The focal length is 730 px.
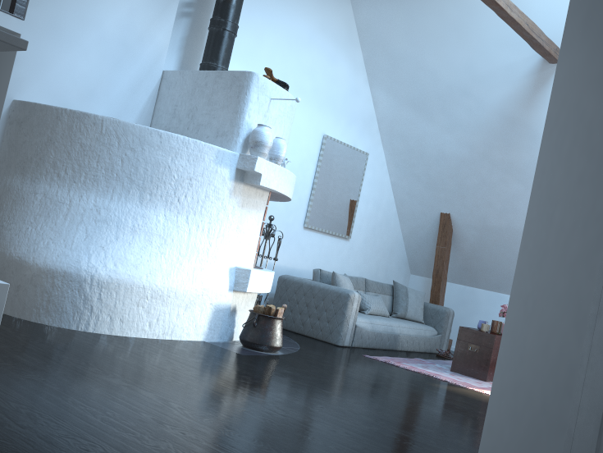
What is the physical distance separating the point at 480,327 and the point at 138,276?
13.2ft

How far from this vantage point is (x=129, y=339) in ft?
17.5

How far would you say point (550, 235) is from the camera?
250cm

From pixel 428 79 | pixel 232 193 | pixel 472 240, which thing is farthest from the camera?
pixel 472 240

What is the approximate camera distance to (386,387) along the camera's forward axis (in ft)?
18.5

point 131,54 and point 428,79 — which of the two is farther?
point 428,79

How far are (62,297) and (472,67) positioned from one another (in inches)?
217

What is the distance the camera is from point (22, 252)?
209 inches

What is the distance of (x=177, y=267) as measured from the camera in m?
5.74

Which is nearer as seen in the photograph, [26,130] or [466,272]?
[26,130]

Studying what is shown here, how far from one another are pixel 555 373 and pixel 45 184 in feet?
14.6

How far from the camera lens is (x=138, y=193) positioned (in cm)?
571

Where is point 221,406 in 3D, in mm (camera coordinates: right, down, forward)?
(-418, 937, 3807)

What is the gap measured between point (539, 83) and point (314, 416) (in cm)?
548

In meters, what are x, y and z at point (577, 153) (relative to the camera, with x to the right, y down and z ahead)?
(0.93, -0.25, 2.44)

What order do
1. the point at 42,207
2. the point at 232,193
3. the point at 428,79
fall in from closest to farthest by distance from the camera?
the point at 42,207 → the point at 232,193 → the point at 428,79

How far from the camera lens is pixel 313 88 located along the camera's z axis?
8856 millimetres

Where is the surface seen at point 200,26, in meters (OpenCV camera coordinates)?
(-1.03, -2.04, 7.44)

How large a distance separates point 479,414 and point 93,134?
11.9ft

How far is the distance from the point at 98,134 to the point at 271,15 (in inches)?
128

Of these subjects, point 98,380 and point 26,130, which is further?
point 26,130

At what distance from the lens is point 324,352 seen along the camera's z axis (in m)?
7.02

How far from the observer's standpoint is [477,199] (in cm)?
950
